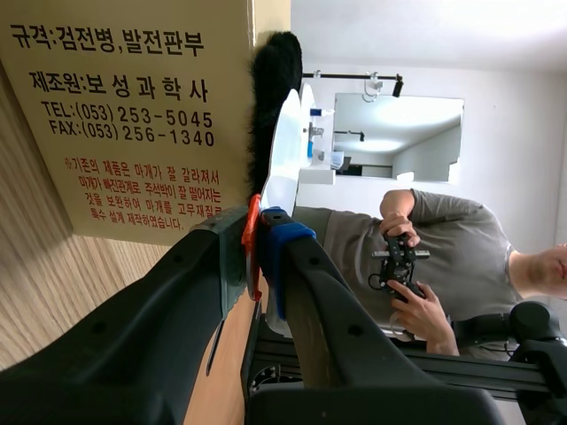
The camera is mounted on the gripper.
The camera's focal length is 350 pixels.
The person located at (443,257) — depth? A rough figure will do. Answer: Around 37 inches.
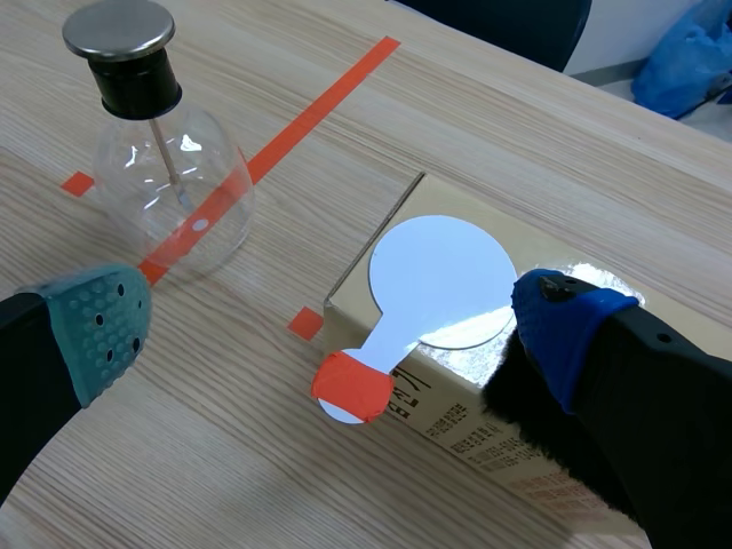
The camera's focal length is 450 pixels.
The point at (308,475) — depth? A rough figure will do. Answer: Around 10 inches.
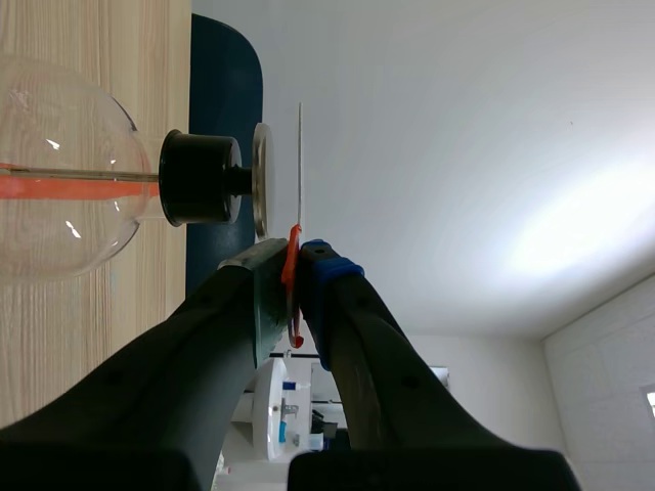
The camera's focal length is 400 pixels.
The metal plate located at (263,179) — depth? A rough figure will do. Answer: Around 6 inches.
